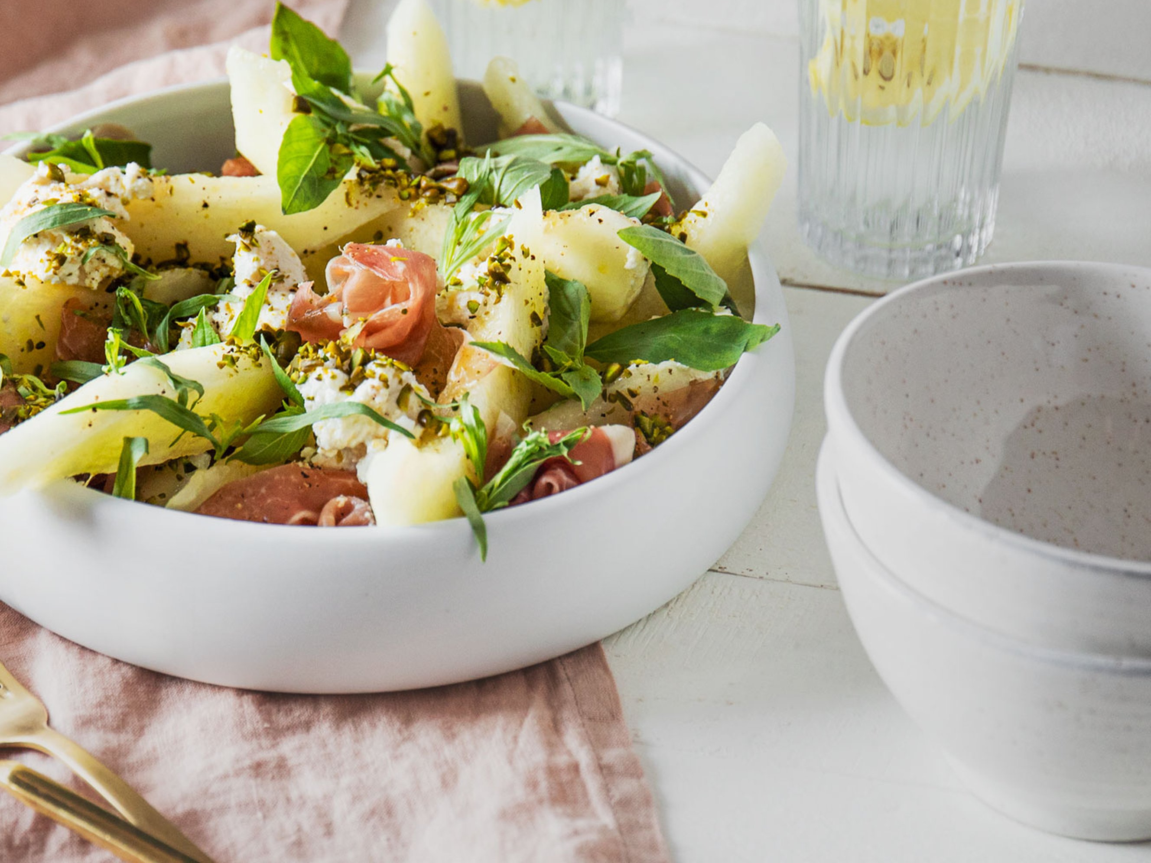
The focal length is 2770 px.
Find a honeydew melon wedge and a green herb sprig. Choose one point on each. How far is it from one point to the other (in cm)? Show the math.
Honeydew melon wedge: pixel (108, 429), depth ≈ 69.3 cm
Green herb sprig: pixel (336, 116), depth ≈ 79.7 cm
Gap in the image plane ≈ 10.1 cm
Depth gap = 79.7 − 69.3 = 10.4 cm
Distance = √(gap in the image plane² + depth gap²) = √(10.1² + 10.4²) = 14.5 cm
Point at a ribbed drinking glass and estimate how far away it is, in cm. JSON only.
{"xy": [908, 15], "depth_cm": 82.7}
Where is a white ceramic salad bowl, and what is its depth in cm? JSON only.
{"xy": [346, 574], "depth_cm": 67.6}
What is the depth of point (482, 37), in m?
0.958
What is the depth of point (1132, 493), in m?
0.721
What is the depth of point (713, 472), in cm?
71.2
